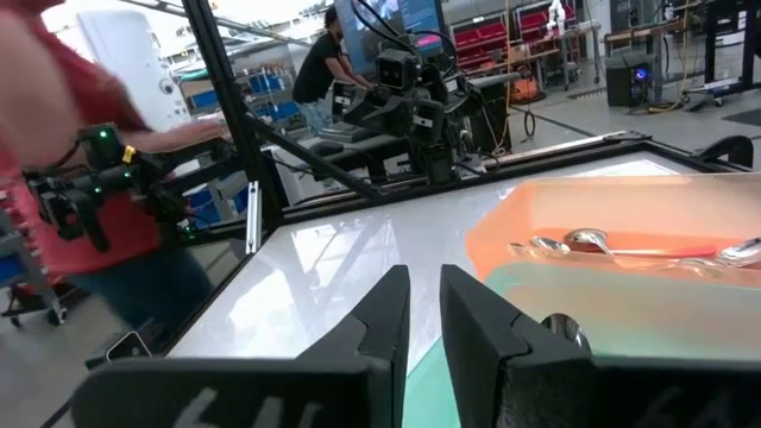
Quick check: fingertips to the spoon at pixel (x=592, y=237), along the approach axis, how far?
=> ~29.9 cm.
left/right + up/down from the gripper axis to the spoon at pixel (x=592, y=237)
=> 21.7 cm to the right, 11.6 cm down.
